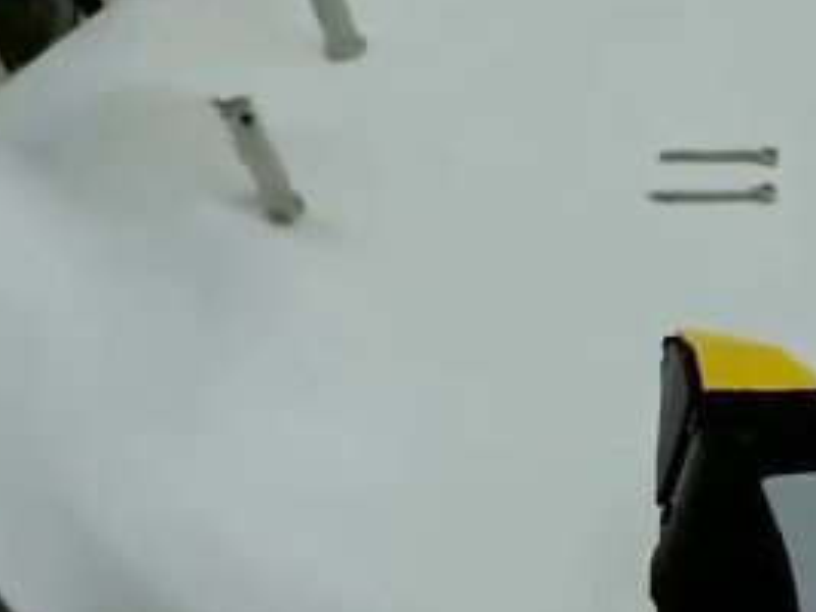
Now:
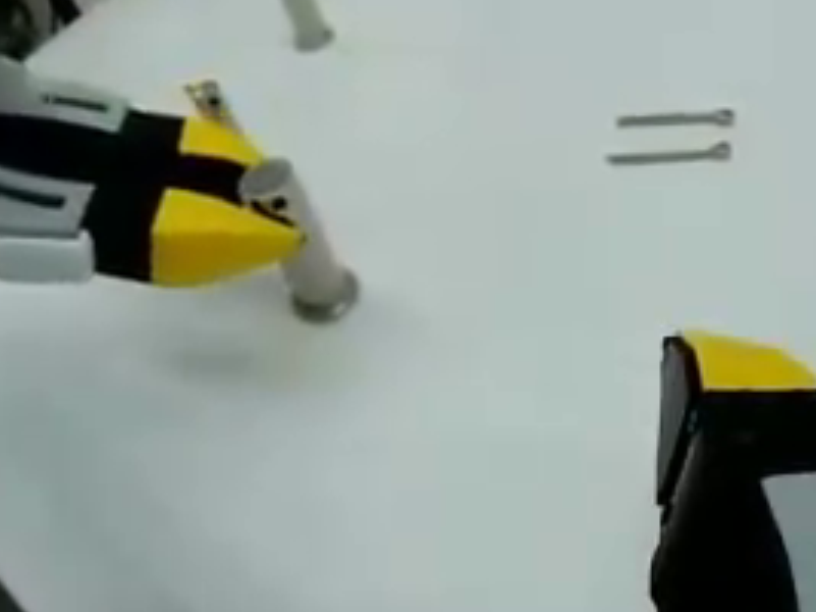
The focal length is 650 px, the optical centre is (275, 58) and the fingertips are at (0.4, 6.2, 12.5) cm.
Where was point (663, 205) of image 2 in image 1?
[707, 243]
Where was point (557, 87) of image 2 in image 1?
[597, 114]
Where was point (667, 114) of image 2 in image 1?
[710, 151]
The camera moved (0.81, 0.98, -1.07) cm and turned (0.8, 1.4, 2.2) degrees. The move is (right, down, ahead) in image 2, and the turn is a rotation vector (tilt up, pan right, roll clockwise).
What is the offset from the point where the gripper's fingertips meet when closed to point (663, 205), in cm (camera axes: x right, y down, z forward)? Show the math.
In image 1: (707, 243)
Lens distortion: too large to triangulate
Estimated depth ≈ 20.5 cm
Right of the camera ≈ 14.4 cm
Down from the camera ≈ 5.4 cm
From the fingertips = (right, down, depth) − fingertips = (14.4, 5.4, 20.5) − (0.4, 6.2, 12.5) = (14.0, -0.8, 8.0) cm
Would closing now pinch that exact spot? no
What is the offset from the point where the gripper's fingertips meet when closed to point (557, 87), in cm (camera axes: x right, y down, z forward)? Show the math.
In image 1: (597, 114)
Lens distortion: too large to triangulate
Estimated depth ≈ 28.7 cm
Right of the camera ≈ 13.4 cm
Down from the camera ≈ 1.3 cm
From the fingertips = (right, down, depth) − fingertips = (13.4, 1.3, 28.7) − (0.4, 6.2, 12.5) = (13.0, -4.9, 16.2) cm
Would closing now pinch that exact spot? no
